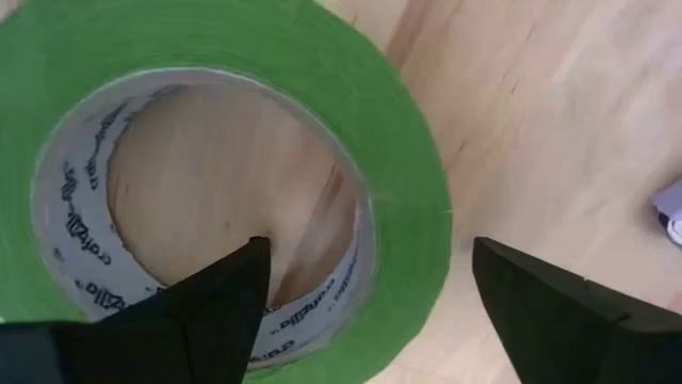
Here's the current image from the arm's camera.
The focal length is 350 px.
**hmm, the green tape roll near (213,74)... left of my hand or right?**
Left

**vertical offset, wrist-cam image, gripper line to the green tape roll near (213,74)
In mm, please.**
55 mm up

